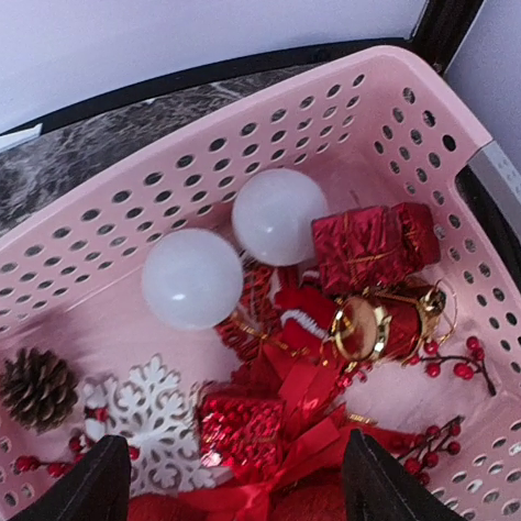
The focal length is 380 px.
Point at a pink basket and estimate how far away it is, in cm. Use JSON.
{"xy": [113, 199], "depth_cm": 15.0}
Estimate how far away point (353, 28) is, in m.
0.258
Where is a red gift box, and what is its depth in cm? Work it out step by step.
Location: (374, 244)
Edges: (369, 206), (383, 287)
Apparent span = √((383 - 369)² + (287 - 206)²) = 82 px
Actual span ≈ 3.4 cm
Depth = focal length · actual span / apparent span = 380 · 3.4 / 82 = 15.8 cm
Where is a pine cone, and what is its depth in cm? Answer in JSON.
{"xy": [36, 387], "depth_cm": 16.2}
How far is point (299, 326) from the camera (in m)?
0.175
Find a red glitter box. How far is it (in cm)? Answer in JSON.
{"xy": [239, 429], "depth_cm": 14.7}
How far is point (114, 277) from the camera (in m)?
0.204
